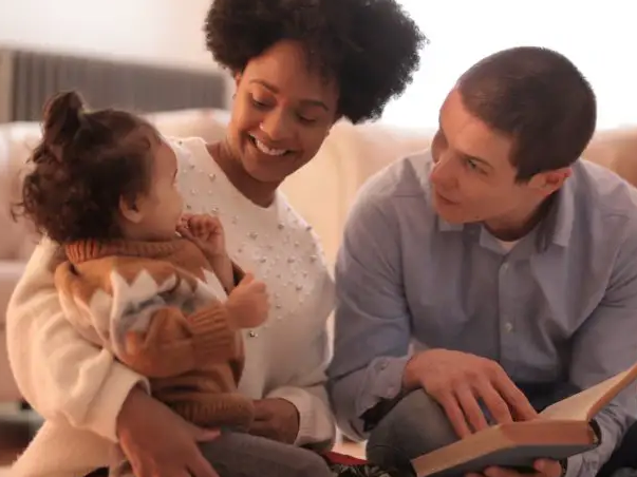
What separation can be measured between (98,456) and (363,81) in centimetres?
58

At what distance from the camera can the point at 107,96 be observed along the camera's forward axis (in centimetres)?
529

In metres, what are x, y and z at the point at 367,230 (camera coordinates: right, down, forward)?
(0.06, -0.01, 1.53)

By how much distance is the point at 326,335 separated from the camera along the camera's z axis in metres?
1.54

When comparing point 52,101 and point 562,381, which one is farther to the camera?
point 562,381

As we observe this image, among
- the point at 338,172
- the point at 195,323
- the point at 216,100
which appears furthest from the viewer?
the point at 216,100

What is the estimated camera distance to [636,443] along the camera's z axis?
1.76 metres

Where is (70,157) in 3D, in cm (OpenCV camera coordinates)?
(-24, -8, 113)

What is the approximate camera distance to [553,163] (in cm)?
140

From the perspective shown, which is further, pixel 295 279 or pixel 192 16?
pixel 192 16

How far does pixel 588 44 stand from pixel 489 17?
1.55 ft

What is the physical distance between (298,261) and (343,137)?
1454mm

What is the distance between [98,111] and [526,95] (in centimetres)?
51

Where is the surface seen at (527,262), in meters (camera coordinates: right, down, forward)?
(0.28, 0.03, 1.53)

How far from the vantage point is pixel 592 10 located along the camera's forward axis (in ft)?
14.9

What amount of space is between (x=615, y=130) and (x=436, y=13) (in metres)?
1.72

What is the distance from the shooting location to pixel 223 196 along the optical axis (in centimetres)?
145

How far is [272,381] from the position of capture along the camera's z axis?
144 centimetres

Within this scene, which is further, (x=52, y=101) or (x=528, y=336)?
(x=528, y=336)

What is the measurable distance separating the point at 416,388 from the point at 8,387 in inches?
60.2

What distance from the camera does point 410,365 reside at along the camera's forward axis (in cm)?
142

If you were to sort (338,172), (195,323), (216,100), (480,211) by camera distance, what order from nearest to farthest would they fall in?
(195,323)
(480,211)
(338,172)
(216,100)

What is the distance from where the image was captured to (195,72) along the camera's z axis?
567cm
